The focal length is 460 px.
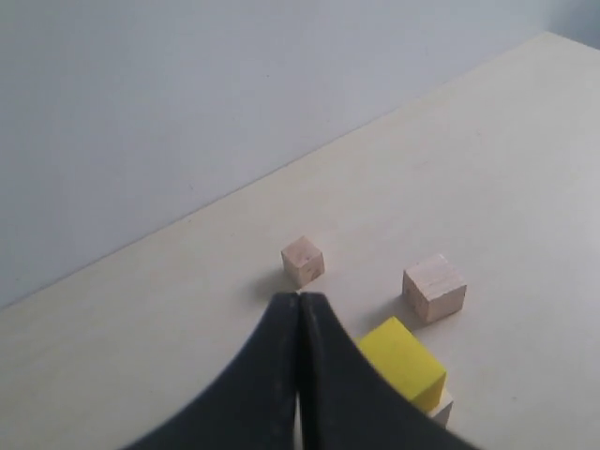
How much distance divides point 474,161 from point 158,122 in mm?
470

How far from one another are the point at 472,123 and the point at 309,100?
286 mm

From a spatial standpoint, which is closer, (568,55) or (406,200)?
(406,200)

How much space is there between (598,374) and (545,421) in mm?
81

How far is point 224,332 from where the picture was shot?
55.7 centimetres

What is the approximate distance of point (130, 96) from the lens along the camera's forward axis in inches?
21.87

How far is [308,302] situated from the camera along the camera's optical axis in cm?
10.8

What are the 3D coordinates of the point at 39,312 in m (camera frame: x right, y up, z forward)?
(-0.338, -0.142, 0.612)

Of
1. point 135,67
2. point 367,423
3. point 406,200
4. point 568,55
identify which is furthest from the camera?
point 568,55

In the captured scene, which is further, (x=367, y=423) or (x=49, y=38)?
(x=49, y=38)

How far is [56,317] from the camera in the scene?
60.2 cm

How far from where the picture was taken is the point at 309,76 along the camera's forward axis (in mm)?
688

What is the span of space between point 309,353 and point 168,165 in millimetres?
585

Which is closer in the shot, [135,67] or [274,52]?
[135,67]

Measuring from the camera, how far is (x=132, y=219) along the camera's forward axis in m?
0.656

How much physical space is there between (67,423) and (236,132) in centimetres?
41.1

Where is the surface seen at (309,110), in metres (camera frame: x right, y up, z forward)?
(0.019, 0.148, 0.726)

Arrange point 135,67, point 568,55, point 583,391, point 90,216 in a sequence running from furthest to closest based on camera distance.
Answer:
point 568,55 > point 90,216 > point 135,67 > point 583,391

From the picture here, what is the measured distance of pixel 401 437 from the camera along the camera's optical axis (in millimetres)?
61

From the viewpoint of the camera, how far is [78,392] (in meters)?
0.526

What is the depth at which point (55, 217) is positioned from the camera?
1.934 feet

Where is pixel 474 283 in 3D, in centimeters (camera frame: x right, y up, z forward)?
(21.5, -9.7, 56.5)
